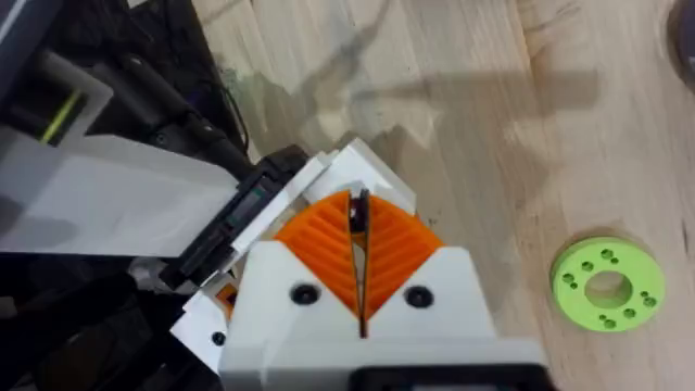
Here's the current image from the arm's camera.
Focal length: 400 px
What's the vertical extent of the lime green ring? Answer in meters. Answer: 0.020 m
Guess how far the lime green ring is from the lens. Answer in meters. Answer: 0.347 m
